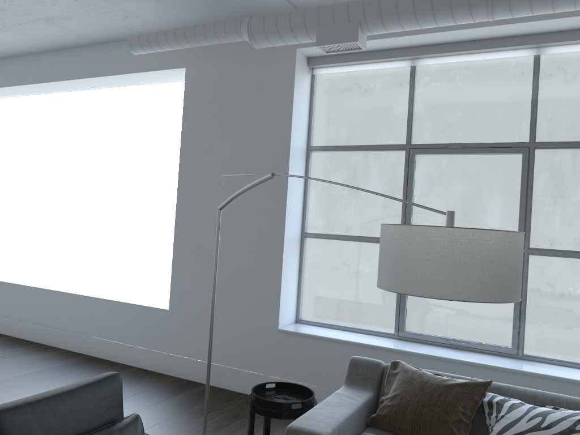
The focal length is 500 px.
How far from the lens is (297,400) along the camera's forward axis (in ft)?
8.99

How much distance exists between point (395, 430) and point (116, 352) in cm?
327

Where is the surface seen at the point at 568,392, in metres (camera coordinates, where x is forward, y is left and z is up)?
(3.20, -1.77, -1.12)

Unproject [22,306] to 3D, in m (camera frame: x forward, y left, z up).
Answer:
(5.63, 2.99, -0.99)

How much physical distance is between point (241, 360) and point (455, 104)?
54.1ft

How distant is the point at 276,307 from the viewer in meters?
4.18

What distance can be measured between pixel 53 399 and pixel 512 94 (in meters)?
20.0

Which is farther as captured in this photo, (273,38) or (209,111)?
(209,111)

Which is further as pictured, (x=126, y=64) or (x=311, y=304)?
(x=311, y=304)

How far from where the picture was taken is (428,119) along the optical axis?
1841 cm

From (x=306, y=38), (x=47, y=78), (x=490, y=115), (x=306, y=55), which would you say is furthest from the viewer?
(x=490, y=115)

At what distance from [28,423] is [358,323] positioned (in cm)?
1493

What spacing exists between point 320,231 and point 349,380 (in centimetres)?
1331

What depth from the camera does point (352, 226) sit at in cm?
1676

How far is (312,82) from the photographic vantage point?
14.7 feet

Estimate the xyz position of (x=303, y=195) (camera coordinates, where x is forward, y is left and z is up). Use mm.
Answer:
(4459, -118, 199)

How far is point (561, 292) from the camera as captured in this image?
17.4 meters

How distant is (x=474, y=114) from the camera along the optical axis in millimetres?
18601

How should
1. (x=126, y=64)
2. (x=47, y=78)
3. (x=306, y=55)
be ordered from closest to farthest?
1. (x=306, y=55)
2. (x=126, y=64)
3. (x=47, y=78)

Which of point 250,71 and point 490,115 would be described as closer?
point 250,71

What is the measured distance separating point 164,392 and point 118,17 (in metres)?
3.32

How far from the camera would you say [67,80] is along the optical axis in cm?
548

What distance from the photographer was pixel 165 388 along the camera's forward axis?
14.0ft
